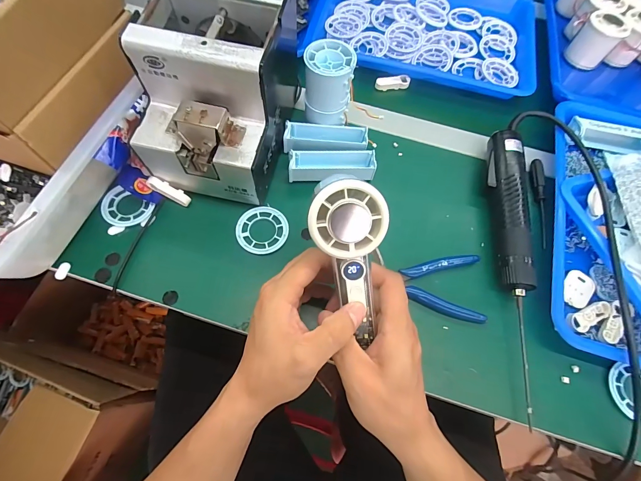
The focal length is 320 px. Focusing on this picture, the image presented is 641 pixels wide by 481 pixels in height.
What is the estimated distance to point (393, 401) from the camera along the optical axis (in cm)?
24.7

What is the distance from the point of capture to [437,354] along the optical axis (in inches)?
12.82

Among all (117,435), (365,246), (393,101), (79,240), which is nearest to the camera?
(365,246)

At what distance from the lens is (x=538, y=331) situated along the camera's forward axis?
0.337m

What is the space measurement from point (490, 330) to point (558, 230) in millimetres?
136

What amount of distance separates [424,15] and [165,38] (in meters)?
0.435

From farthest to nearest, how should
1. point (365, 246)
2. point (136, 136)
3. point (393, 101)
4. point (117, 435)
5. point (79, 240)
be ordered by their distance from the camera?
point (117, 435) > point (393, 101) > point (79, 240) > point (136, 136) > point (365, 246)

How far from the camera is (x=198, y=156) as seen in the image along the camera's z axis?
0.318m

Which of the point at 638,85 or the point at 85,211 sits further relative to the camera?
the point at 638,85

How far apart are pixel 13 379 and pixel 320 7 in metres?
1.093

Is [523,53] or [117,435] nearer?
[523,53]

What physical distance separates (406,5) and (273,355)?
1.913ft

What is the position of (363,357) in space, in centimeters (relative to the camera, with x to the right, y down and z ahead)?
(3.4, 9.2, 25.4)

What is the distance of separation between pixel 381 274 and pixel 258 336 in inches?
4.52

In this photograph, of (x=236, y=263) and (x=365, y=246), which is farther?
(x=236, y=263)

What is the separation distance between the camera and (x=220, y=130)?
303 mm

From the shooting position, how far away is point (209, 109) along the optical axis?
0.303m

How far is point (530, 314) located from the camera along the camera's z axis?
0.338m

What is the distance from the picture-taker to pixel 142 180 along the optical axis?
1.203 ft

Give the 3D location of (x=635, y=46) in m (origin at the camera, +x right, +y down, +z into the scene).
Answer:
(0.462, -0.284, 0.476)

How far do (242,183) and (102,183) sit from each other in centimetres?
16.0

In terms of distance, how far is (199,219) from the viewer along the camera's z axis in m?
0.395

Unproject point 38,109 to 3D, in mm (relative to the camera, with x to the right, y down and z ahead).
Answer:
(-246, -114, 284)
